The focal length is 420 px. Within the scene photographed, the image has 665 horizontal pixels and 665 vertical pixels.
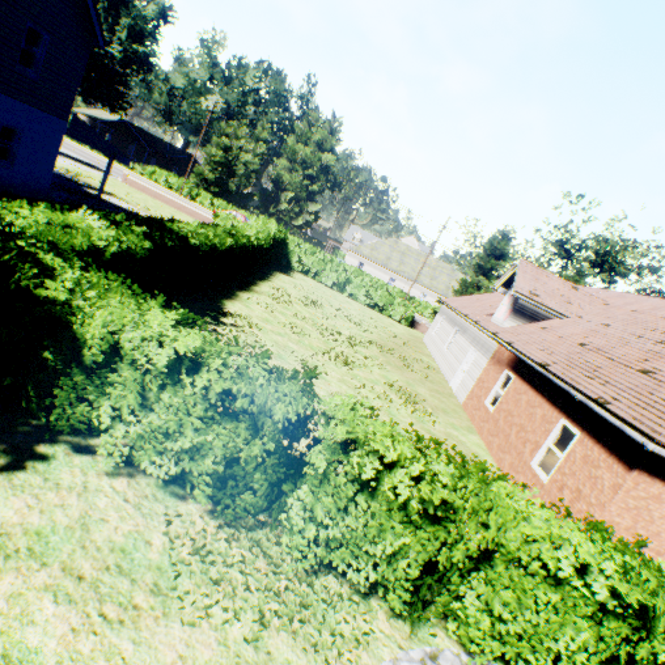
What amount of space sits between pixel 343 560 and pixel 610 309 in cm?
1800

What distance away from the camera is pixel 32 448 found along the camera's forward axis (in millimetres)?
5389

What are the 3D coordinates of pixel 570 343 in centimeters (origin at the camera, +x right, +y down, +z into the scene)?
(833, 39, 1521)

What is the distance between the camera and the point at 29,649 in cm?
345

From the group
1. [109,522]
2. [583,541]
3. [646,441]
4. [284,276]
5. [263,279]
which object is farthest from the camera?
[284,276]

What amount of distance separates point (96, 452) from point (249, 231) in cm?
1993

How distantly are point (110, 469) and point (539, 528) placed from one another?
5723 millimetres

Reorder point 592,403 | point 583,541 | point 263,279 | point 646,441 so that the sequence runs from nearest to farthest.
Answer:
point 583,541, point 646,441, point 592,403, point 263,279

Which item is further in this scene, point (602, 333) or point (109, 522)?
point (602, 333)

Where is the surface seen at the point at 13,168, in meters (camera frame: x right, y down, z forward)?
(-12.62, -6.50, 15.98)

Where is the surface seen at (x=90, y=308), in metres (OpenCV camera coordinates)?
(-3.34, -0.34, 5.61)

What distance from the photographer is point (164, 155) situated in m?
66.5

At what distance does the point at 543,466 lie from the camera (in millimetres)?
16285

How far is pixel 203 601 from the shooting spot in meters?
4.62

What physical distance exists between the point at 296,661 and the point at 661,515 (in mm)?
8268

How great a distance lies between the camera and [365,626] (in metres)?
5.41

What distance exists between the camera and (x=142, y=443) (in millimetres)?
5550

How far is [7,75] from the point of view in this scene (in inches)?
556

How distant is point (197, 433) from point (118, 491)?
1333 millimetres

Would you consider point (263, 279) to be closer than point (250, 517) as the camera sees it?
No

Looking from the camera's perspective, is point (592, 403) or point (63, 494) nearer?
point (63, 494)

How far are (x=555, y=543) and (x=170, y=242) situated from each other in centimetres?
1113

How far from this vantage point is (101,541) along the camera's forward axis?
467cm
